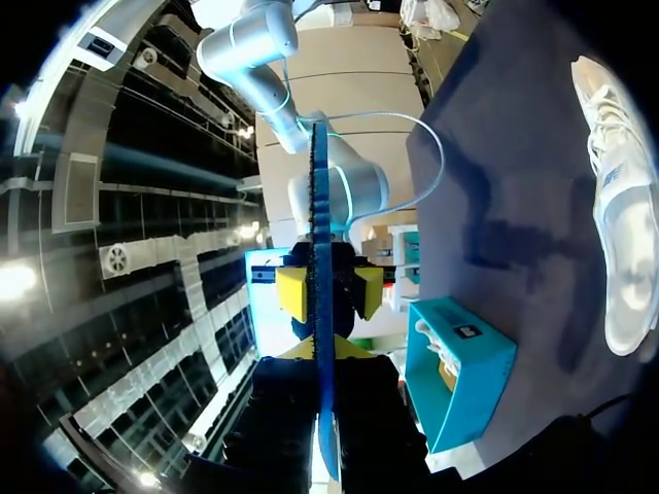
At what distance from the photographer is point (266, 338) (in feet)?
4.95

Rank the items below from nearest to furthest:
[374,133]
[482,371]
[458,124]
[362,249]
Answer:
[482,371]
[458,124]
[362,249]
[374,133]

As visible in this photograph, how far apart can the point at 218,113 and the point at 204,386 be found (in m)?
7.57

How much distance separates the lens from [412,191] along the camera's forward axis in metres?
2.08

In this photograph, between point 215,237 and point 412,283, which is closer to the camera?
point 412,283

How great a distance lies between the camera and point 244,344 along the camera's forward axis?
246.69 inches

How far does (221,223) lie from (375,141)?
512.2 cm

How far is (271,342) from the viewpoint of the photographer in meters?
1.51

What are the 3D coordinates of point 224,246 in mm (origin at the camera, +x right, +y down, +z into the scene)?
(-2931, -166, 5775)

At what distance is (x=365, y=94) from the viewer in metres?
1.85

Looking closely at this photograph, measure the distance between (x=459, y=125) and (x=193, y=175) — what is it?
552.3 centimetres

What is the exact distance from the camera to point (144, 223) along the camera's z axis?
316.5 centimetres

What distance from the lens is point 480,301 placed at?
0.43 meters

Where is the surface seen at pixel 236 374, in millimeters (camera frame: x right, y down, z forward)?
(-2792, 3744, 5524)

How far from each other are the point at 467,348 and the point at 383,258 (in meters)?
1.47

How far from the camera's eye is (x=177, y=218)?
13.387 feet

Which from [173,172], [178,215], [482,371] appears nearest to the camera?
[482,371]

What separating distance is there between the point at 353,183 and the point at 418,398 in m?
0.64

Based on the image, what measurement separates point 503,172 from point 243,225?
7.14 meters

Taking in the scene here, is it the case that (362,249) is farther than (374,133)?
No

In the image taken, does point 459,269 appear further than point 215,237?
No

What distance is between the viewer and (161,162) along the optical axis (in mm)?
3220

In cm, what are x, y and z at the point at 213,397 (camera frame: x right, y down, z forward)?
(-302.6, 388.0, 426.4)
